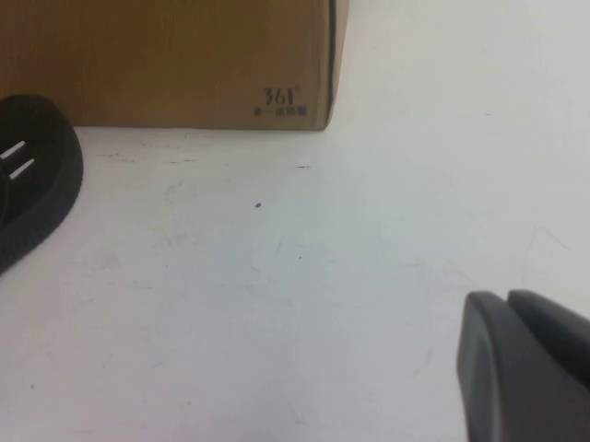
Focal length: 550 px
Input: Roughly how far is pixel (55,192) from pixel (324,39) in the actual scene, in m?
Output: 0.192 metres
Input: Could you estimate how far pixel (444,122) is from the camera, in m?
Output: 0.409 metres
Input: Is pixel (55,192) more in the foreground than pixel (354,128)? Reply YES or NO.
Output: YES
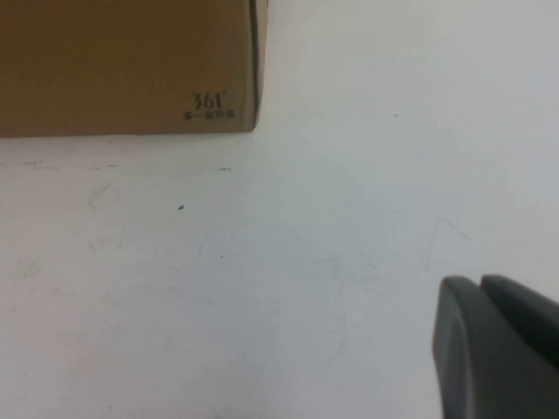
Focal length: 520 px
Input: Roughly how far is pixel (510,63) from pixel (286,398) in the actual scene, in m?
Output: 0.389 metres
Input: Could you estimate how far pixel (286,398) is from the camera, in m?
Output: 0.239 metres
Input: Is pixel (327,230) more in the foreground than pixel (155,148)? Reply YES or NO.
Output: YES
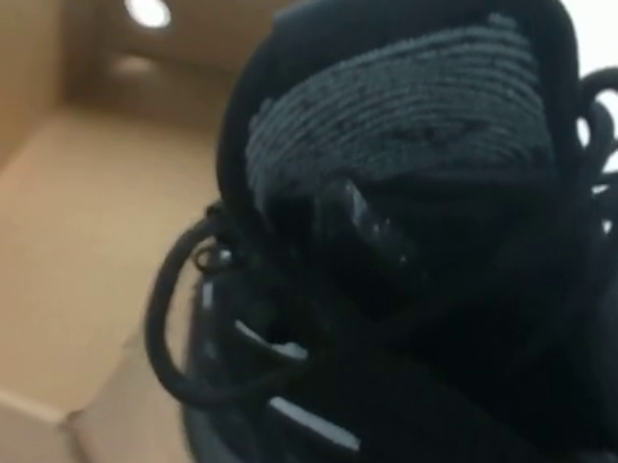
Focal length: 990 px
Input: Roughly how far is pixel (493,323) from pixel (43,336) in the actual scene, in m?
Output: 0.400 metres
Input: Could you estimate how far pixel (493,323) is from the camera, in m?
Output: 0.158 metres
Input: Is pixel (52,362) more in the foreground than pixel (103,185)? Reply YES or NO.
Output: YES
